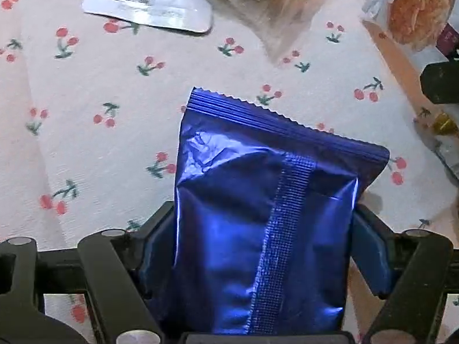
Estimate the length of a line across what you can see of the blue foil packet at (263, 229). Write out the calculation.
Actual size ~ 5.9 cm
Endpoints: (175, 205), (348, 254)
Size in the image = sqrt((348 - 175)**2 + (254 - 205)**2) = 180 px
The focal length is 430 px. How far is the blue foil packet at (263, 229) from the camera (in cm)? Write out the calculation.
Depth = focal length * actual size / size in the image = 430 * 5.9 / 180 = 14.1 cm
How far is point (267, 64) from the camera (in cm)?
21.1
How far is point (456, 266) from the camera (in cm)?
9.0
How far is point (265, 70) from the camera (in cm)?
20.9
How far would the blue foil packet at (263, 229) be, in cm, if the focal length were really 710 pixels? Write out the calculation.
Depth = focal length * actual size / size in the image = 710 * 5.9 / 180 = 23.3 cm
